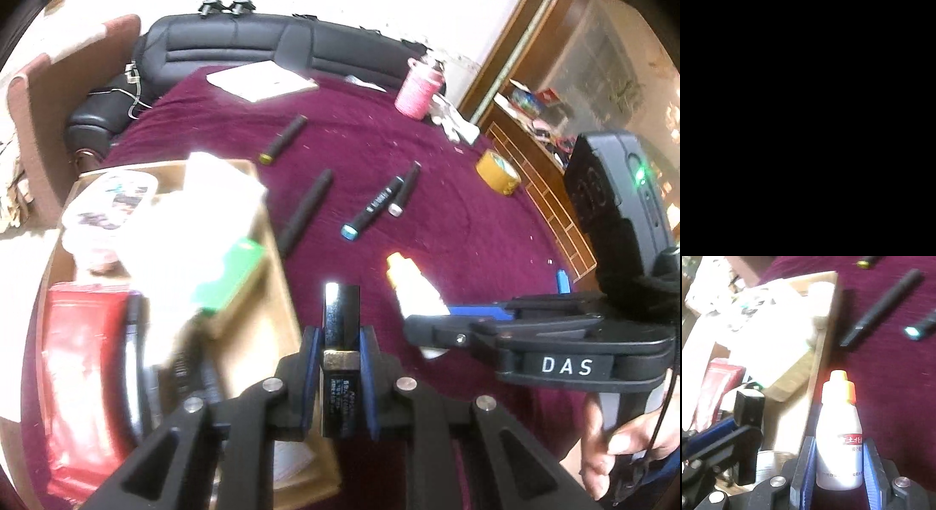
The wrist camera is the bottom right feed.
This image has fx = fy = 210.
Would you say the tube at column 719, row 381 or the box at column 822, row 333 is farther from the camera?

Of the tube at column 719, row 381 and the box at column 822, row 333, the one farther from the camera is the tube.

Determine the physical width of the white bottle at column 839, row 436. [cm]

To fit around the white bottle at column 839, row 436, the fingers should spread 2.5 centimeters.

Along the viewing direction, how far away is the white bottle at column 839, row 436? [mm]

The estimated depth of the white bottle at column 839, row 436 from the camera is 104 millimeters.

